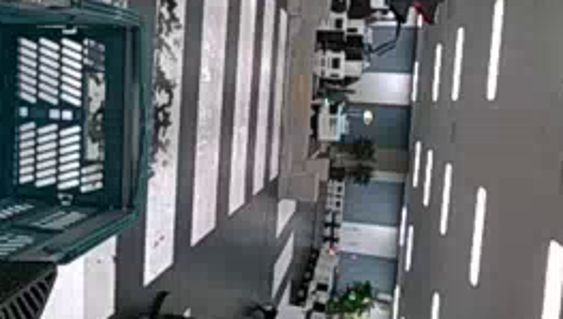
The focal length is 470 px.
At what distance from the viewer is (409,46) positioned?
14407 millimetres

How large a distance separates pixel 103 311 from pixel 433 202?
859.5 centimetres

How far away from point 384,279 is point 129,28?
1528.6cm

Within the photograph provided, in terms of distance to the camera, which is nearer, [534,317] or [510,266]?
[534,317]

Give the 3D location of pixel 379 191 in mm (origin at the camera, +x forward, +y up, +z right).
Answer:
(14944, -968, 3007)

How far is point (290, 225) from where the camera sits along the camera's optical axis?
27.511 ft

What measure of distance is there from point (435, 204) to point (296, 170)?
12.142ft

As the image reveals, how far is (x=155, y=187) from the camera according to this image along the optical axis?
2.638 m

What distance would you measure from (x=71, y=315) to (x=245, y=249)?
4536mm

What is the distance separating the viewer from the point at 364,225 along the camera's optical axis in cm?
1501.4

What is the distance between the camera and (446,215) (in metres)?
8.442

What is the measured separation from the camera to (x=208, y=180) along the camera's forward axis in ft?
11.732

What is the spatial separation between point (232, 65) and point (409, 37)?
1169.3 cm

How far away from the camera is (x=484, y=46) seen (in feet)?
21.768

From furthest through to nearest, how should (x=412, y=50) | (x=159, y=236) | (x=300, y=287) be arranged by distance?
(x=412, y=50) > (x=300, y=287) > (x=159, y=236)

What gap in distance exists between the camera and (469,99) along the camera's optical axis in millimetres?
7388

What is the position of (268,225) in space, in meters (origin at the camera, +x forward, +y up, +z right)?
(6.328, -0.880, -0.190)

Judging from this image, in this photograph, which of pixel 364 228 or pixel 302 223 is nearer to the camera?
pixel 302 223

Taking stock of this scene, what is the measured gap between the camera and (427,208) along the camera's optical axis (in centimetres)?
1055.9

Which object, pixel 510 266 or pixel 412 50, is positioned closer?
pixel 510 266

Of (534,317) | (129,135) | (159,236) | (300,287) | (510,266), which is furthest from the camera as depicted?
(300,287)

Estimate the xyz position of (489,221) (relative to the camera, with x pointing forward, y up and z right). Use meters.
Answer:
(5.962, -0.737, 2.490)

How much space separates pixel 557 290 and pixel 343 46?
20.844ft
